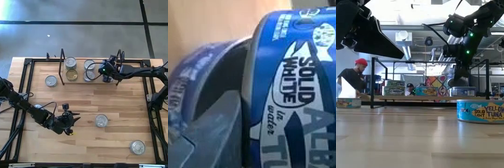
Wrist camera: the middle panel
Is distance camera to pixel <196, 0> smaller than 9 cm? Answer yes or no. No
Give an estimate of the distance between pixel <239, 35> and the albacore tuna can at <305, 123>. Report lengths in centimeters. 11.4 cm
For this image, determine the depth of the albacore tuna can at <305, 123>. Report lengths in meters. 0.091 m
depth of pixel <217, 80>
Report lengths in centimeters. 15.1 cm
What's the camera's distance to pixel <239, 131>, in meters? 0.089 m
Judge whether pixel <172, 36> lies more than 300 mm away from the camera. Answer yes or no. No
